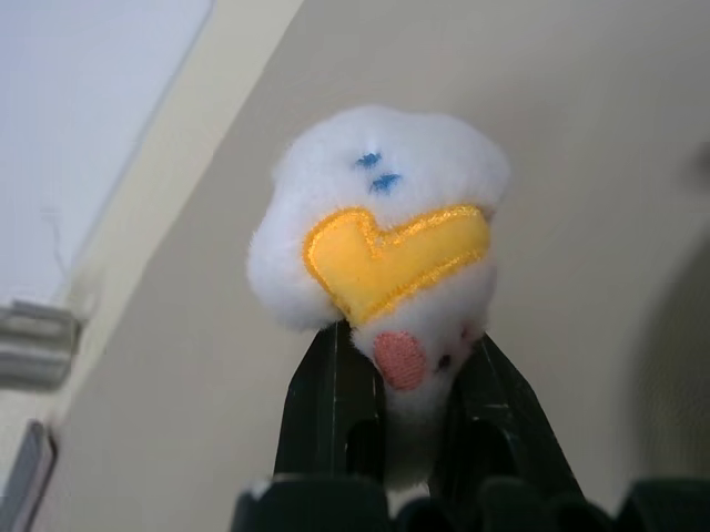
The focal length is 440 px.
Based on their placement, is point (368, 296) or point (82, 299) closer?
point (368, 296)

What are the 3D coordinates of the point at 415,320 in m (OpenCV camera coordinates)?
(0.009, 0.008, 0.064)

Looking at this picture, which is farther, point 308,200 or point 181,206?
point 181,206

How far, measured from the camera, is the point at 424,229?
0.07 m

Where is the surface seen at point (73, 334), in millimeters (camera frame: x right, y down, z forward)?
(-287, 67, 444)

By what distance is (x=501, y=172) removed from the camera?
7.7 cm

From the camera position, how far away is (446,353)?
6.6cm

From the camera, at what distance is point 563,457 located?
0.200ft

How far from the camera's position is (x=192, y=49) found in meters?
0.43

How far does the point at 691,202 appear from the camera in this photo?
0.10 m

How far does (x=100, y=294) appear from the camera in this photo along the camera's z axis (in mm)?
435

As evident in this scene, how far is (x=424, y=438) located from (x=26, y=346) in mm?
481

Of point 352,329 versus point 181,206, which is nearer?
point 352,329

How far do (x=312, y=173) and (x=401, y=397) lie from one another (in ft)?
0.13

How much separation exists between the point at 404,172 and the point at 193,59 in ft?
1.47

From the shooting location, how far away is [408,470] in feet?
0.23

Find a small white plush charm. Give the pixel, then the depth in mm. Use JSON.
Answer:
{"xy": [377, 211], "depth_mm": 70}
